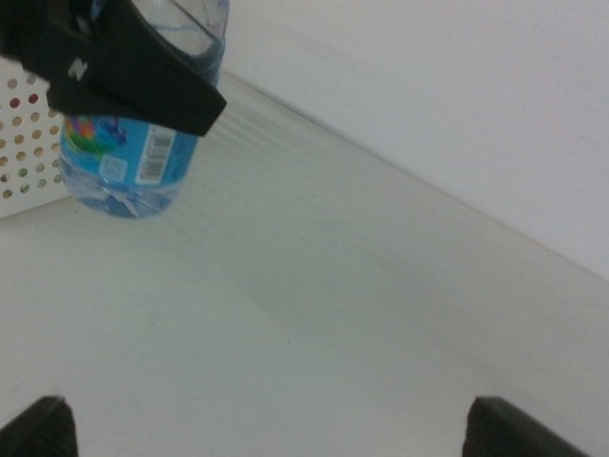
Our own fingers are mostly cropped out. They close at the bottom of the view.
Am I, at my fingertips, closer than 41 centimeters to the bottle at pixel column 122, row 158?
yes
